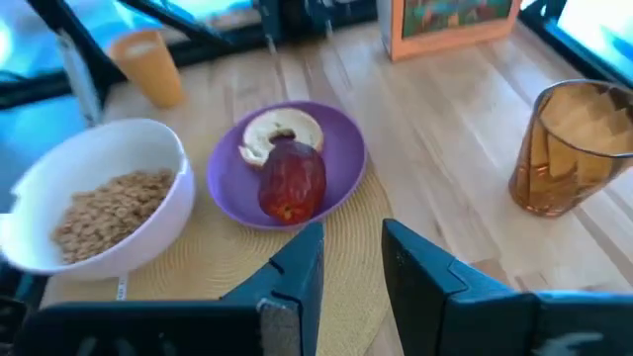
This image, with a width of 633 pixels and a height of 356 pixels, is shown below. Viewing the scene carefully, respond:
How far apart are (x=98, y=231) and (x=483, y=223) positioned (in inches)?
15.67

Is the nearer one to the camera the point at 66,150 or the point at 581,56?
the point at 66,150

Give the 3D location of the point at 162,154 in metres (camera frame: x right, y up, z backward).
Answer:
(-0.190, 0.028, -0.376)

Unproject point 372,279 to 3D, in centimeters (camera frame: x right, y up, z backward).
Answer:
(4.8, -9.9, -31.4)

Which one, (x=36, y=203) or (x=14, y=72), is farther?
(x=14, y=72)

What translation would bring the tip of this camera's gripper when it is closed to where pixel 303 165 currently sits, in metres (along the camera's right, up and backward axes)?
(-0.031, 0.032, -0.211)

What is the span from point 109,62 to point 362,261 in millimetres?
557

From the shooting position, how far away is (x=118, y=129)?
1.204 feet

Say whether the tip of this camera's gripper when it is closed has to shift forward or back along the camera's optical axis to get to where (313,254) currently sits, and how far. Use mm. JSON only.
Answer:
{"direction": "back", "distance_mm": 32}

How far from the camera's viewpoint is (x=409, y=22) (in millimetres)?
469

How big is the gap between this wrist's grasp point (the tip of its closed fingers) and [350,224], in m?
0.24

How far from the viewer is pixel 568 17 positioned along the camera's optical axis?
20.08 inches

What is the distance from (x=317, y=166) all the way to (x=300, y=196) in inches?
1.64

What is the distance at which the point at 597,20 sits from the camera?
0.49 m

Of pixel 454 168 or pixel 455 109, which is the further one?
pixel 455 109

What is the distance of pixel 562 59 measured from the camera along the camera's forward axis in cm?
46.5

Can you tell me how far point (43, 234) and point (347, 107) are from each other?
391 mm

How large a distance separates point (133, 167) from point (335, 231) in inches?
10.38

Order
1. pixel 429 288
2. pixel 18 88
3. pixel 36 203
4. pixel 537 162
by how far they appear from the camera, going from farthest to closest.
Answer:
pixel 18 88 → pixel 36 203 → pixel 537 162 → pixel 429 288

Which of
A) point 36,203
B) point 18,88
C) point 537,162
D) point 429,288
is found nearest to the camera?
point 429,288

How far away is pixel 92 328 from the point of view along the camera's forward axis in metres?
0.04

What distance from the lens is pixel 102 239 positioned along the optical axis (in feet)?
1.06

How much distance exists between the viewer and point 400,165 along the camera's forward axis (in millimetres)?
394

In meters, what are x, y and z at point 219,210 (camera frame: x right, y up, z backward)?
(-0.127, -0.038, -0.390)

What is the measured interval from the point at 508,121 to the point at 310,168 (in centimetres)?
27.5

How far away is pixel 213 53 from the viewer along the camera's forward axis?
0.58 m

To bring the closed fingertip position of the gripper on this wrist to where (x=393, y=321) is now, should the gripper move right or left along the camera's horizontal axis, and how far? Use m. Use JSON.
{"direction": "right", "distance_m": 0.053}
